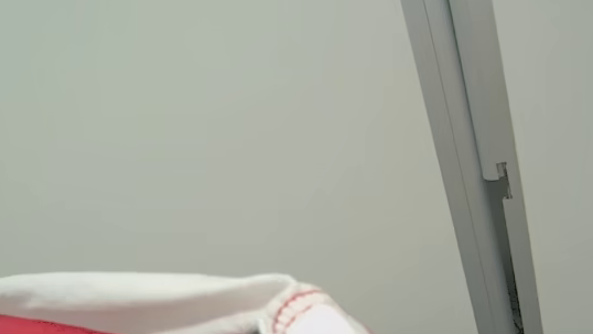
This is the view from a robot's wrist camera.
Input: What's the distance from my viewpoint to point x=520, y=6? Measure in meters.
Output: 0.47
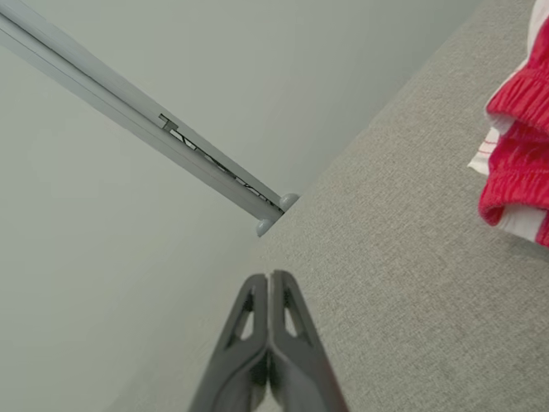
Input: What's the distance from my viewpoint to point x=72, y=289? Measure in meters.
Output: 0.81
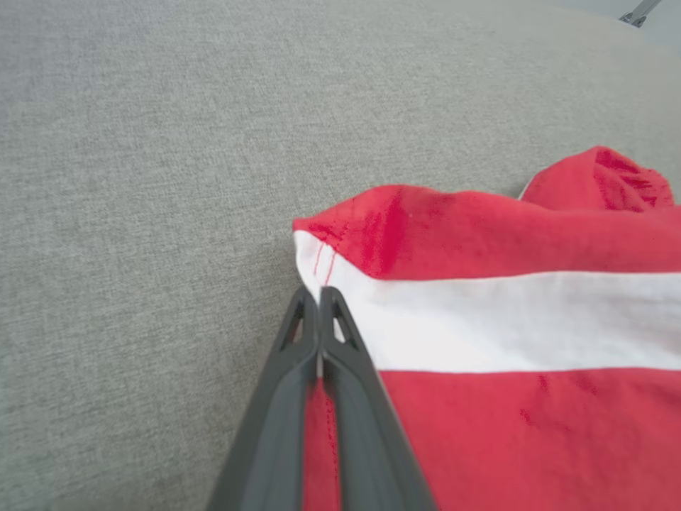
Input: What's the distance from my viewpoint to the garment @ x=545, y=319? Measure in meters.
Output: 0.14
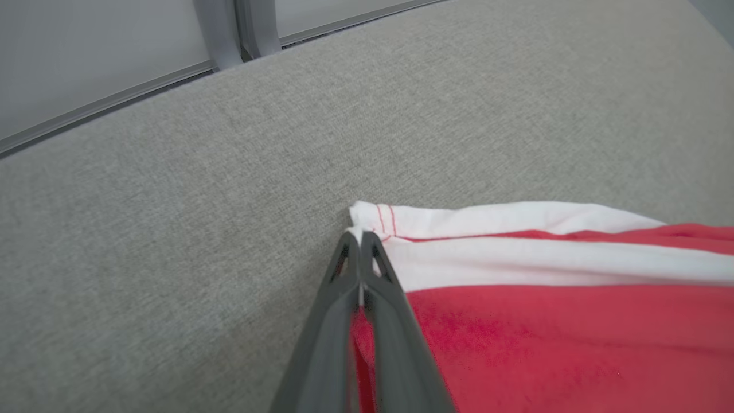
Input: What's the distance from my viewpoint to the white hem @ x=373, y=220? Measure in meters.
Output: 0.11
